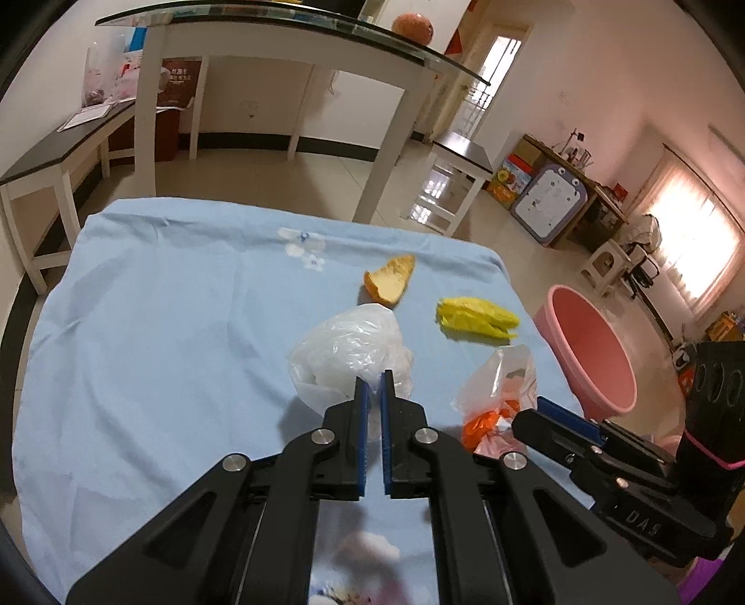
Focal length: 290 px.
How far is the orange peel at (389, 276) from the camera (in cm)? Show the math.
Physical span ≈ 3.5 cm
Edges: (374, 271), (407, 284)
Span in pixels = √((407 − 374)² + (284 − 271)²) = 35 px
Distance = focal length × physical span ÷ span in pixels = 290 × 3.5 ÷ 35 = 29.0 cm
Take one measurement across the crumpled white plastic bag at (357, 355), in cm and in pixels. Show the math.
Physical span ≈ 6.3 cm
Edges: (288, 370), (406, 346)
Span in pixels = √((406 − 288)² + (370 − 346)²) = 120 px
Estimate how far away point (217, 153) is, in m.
1.313
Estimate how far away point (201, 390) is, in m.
0.155
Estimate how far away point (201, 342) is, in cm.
17.5
